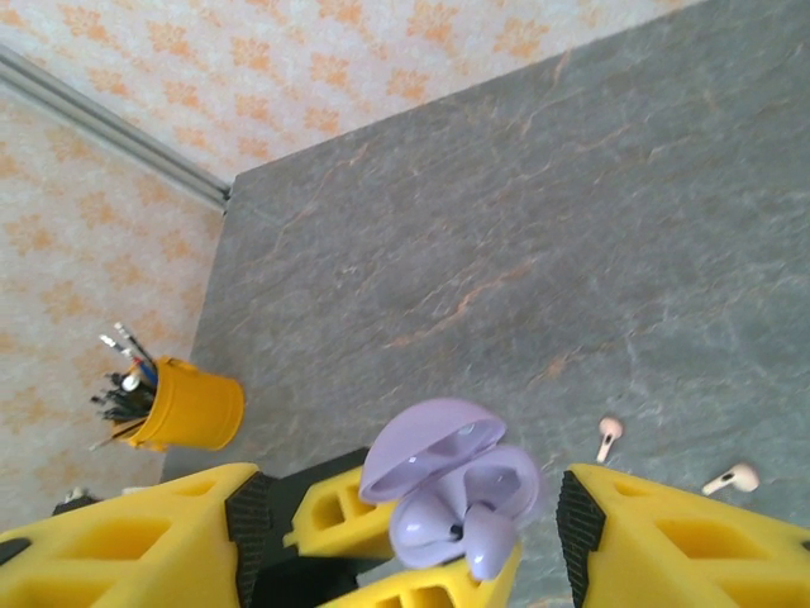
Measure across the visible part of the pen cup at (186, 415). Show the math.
True size ≈ 8.8 cm
Edges: (176, 445), (203, 371)
Size in pixels = sqrt((203 - 176)^2 + (445 - 371)^2) = 79 px
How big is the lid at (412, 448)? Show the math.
True size ≈ 4.1 cm
Edges: (362, 476), (483, 409)
Size in pixels = sqrt((483 - 362)^2 + (476 - 409)^2) = 138 px
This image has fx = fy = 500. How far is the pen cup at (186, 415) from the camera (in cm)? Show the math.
Depth = focal length * true size / size in pixels = 500 * 8.8 / 79 = 55.7 cm
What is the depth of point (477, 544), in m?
0.12
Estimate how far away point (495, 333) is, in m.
0.46
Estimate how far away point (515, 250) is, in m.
0.48
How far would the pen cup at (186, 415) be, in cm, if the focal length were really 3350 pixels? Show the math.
Depth = focal length * true size / size in pixels = 3350 * 8.8 / 79 = 373.2 cm
